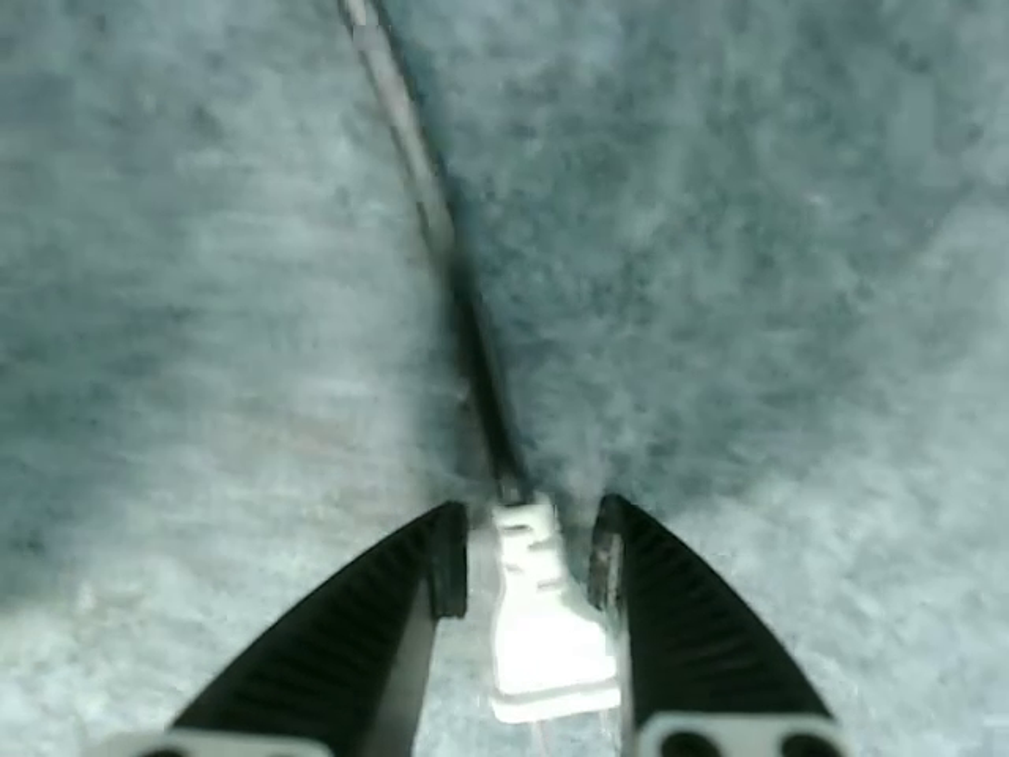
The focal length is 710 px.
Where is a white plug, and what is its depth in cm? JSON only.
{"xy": [555, 658], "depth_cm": 11.3}
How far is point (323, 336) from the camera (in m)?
0.103
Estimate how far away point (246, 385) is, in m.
0.105
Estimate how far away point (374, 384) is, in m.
0.107
